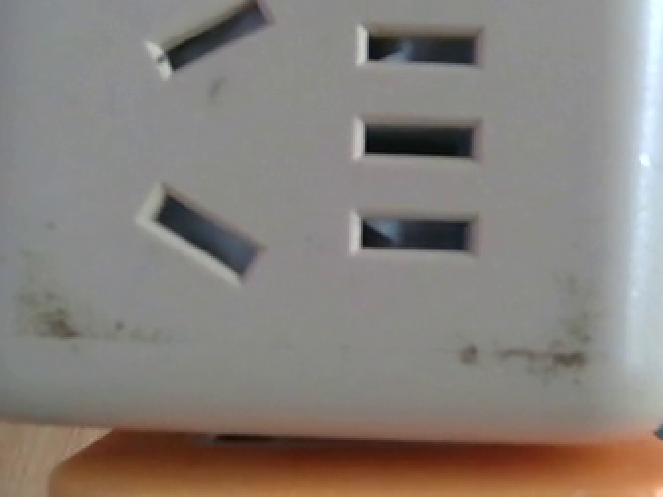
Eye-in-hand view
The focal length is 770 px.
Looking through the camera, point (x=324, y=318) is about 6 cm away.
Point (x=618, y=413) lies at a distance from point (x=356, y=492) of about 2 cm.
Point (x=587, y=233) appears at a camera distance of 6 cm.
From where the picture was taken, point (x=166, y=46) is about 6 cm away.
From where the picture was taken, point (x=101, y=308) is about 6 cm away.
